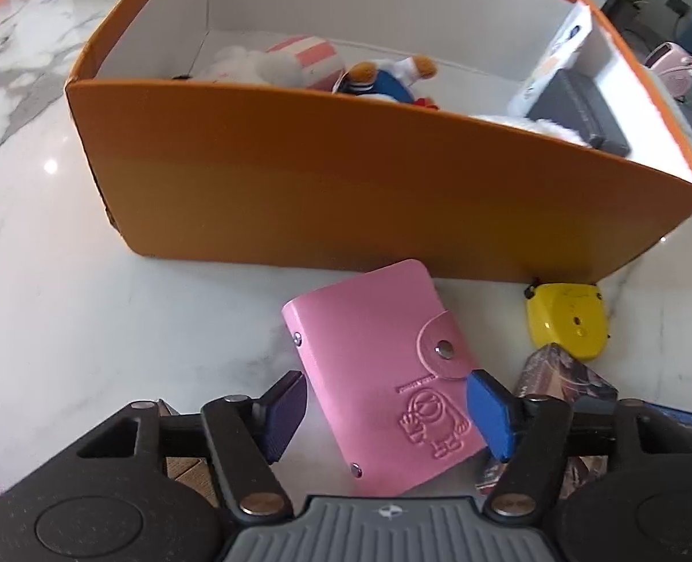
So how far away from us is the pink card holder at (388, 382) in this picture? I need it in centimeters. 18.8
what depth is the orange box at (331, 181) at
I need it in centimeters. 16.0
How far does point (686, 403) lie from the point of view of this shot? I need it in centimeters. 23.8
